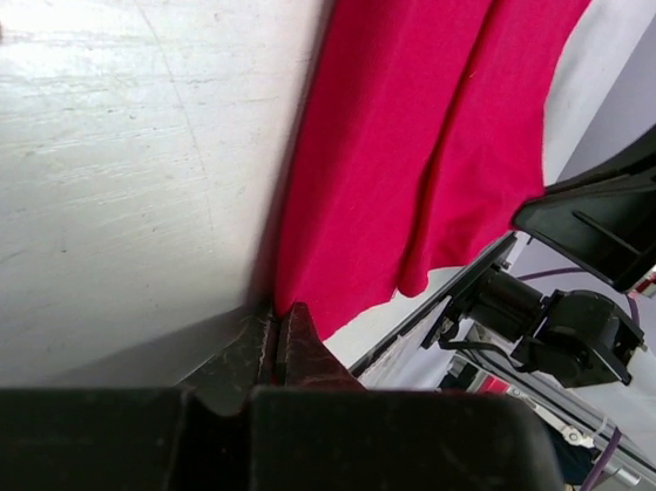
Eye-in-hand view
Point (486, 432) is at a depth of 0.033m.
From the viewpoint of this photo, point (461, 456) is 0.032m away.
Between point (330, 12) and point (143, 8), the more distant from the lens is point (330, 12).
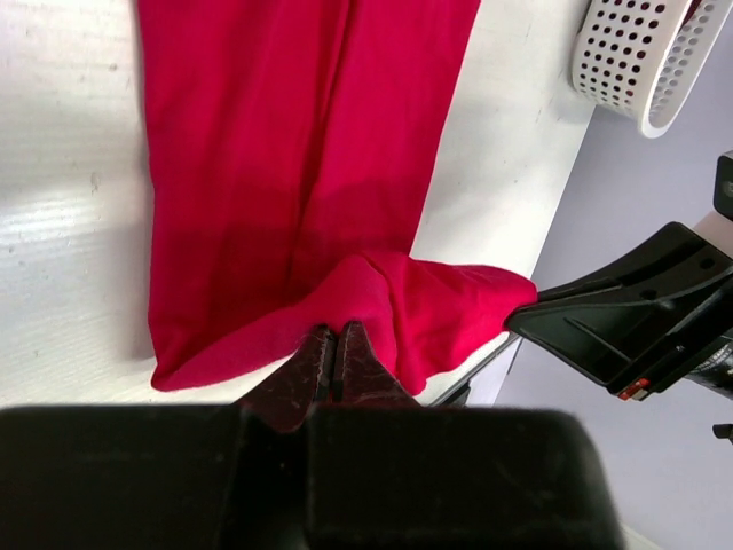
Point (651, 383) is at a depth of 0.275m.
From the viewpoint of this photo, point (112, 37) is 0.150m away.
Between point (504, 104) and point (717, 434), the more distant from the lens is point (504, 104).
